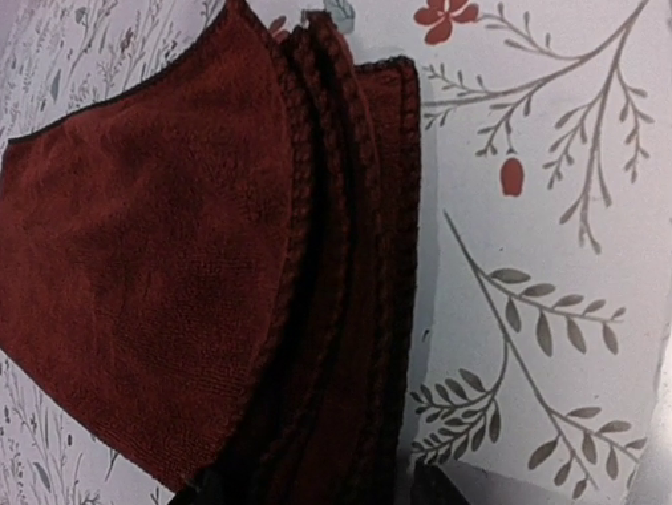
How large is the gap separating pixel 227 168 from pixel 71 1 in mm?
327

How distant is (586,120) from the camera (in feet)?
0.276

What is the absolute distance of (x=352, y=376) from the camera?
3.82 inches

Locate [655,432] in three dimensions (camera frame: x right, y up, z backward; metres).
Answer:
(0.063, -0.035, -0.069)

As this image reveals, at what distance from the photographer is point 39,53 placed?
0.330 meters

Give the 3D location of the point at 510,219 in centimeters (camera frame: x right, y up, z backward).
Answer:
(3.8, 0.7, -9.2)

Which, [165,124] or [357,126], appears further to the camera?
[165,124]

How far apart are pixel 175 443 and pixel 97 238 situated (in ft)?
0.299

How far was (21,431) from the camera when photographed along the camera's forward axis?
26.0 centimetres

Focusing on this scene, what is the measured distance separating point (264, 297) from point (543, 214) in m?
0.066

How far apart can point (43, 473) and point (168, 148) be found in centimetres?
24.5

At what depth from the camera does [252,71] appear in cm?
11.9

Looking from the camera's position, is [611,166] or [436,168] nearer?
[611,166]

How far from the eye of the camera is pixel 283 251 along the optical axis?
0.102 metres

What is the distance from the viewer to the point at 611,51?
81 mm

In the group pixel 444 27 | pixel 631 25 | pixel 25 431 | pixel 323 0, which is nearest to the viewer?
pixel 631 25

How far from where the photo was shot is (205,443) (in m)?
0.115

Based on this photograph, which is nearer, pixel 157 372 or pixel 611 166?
pixel 611 166

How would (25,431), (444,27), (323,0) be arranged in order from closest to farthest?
1. (444,27)
2. (323,0)
3. (25,431)

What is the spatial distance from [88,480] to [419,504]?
0.189 m

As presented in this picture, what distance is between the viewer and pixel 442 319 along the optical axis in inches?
3.89

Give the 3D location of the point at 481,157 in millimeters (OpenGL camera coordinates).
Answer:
(33, 21, -97)
